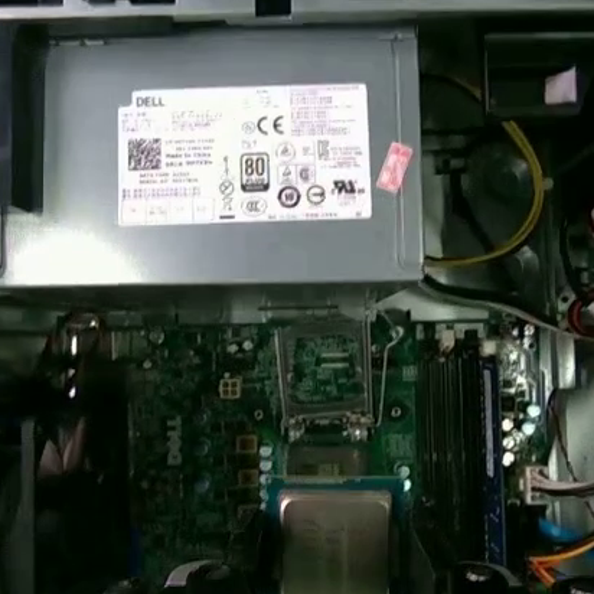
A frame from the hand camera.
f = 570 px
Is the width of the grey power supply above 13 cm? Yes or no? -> no
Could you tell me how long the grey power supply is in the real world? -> I'd put the grey power supply at 11.5 cm.
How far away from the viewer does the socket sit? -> About 31.3 cm.
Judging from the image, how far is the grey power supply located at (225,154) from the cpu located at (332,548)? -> That's roughly 11.8 cm.
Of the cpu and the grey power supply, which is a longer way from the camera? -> The grey power supply lies farther out.
